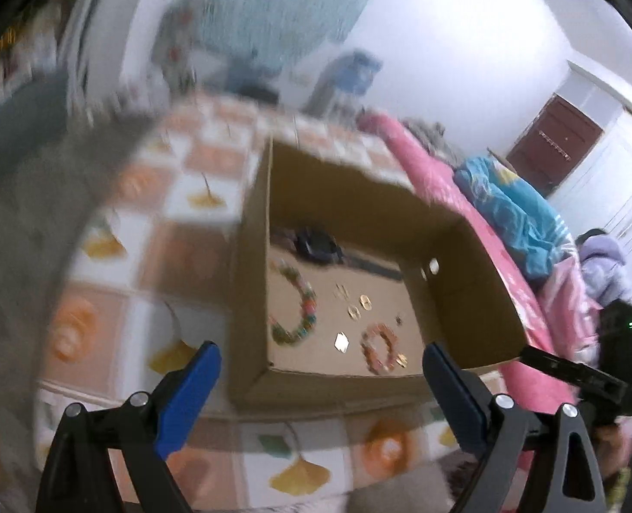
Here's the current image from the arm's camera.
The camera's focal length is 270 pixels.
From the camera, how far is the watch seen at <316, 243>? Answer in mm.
316 mm.
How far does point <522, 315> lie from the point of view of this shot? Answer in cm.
42.8 cm.
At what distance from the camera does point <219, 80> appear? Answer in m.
1.609 m.
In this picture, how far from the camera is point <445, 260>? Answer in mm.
369 mm.
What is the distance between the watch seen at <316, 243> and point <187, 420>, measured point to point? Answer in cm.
26.2 cm.
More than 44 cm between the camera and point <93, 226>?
No.
